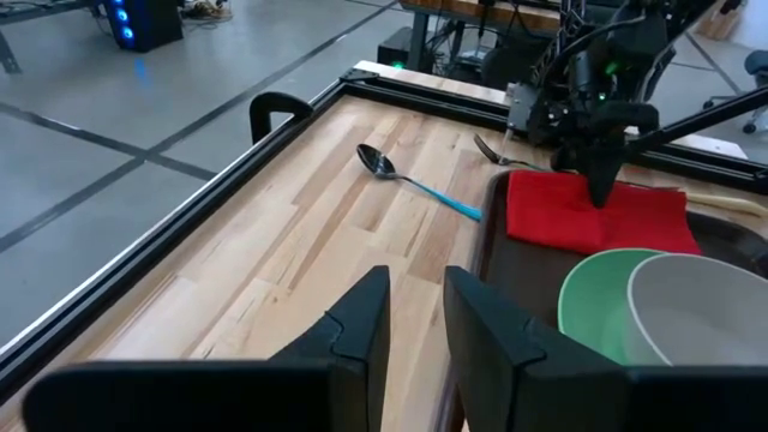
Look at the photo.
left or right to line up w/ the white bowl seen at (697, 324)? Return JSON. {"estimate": "right"}
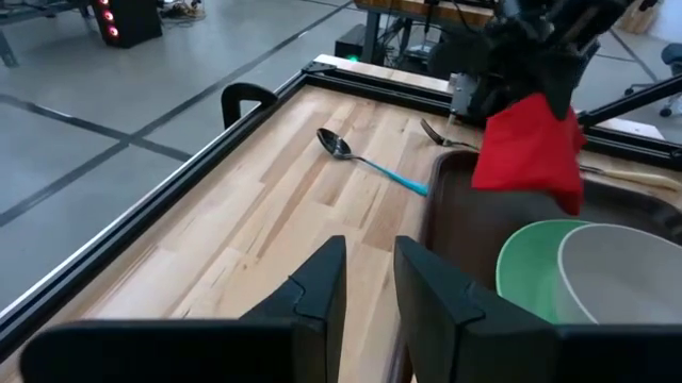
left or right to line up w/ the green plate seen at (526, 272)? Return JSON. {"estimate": "right"}
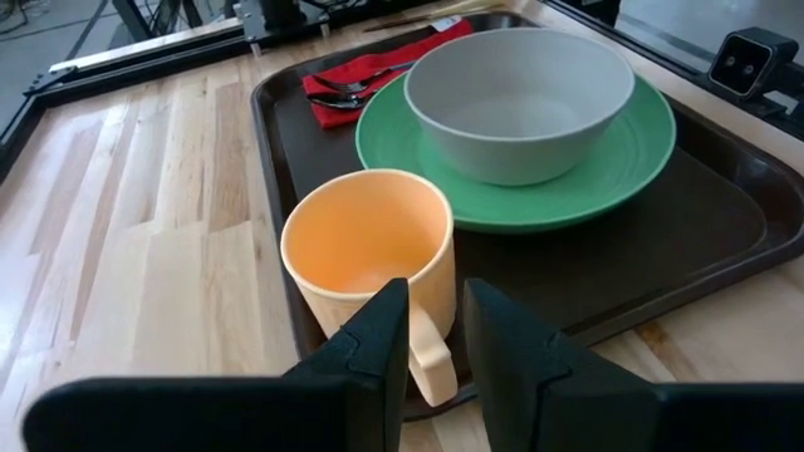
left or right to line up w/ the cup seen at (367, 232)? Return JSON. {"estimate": "left"}
